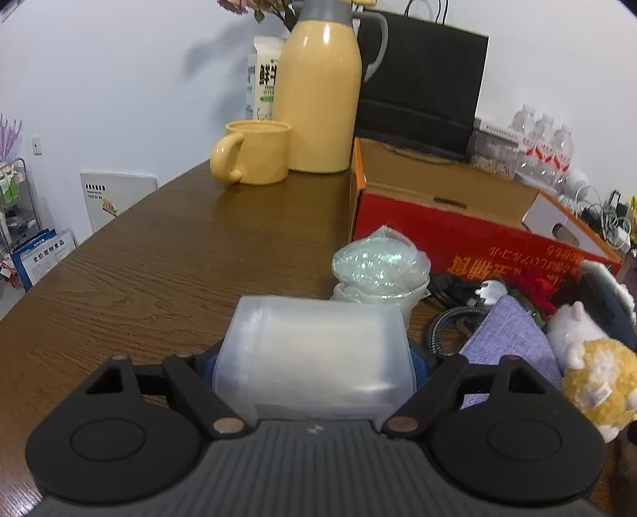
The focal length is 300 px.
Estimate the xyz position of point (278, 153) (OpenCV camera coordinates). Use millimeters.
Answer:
(-52, -152, 381)

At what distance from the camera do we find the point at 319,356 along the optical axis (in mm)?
111

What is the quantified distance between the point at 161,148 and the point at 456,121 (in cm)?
78.3

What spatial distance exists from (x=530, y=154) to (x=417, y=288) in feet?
2.04

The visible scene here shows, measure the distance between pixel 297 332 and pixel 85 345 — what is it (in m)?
0.15

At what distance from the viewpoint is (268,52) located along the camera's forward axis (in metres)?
0.43

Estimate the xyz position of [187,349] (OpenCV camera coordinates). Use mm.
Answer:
(-79, 51, 166)

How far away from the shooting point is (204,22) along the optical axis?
527 mm

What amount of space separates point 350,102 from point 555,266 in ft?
1.20

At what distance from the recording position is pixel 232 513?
3.4cm

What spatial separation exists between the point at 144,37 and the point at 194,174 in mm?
624

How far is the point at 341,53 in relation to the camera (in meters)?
0.36

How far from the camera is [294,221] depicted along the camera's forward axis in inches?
12.41

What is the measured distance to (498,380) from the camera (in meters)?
0.07

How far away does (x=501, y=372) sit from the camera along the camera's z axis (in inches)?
3.11

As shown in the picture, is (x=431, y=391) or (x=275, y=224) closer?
(x=431, y=391)

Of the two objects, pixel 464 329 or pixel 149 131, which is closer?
pixel 464 329

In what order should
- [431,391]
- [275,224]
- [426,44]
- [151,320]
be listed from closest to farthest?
[431,391], [151,320], [275,224], [426,44]

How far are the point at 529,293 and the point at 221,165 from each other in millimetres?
345

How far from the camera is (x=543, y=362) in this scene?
0.472 feet

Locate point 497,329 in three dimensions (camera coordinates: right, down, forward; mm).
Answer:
(120, 43, 168)

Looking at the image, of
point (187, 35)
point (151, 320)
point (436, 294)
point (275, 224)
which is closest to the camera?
point (151, 320)

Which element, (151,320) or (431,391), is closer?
(431,391)
